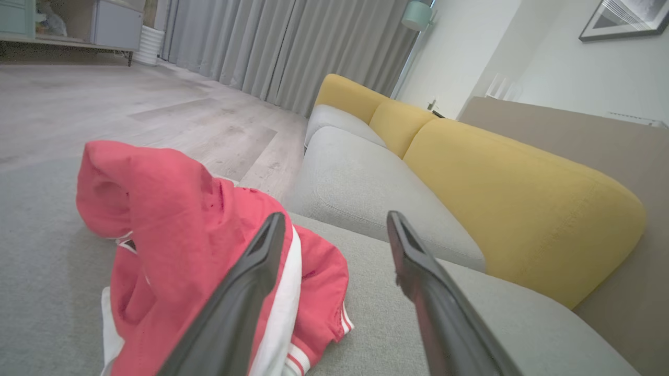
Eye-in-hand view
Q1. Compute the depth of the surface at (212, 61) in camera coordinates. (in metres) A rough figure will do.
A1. 3.08 metres.

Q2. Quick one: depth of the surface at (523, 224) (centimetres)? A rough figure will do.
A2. 73 centimetres.

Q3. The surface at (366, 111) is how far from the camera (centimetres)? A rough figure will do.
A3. 265 centimetres.

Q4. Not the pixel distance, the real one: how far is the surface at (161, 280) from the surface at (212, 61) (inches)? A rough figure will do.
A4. 145 inches.

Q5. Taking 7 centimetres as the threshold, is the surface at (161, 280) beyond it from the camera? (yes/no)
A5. Yes.

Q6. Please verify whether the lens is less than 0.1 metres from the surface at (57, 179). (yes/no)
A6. No.

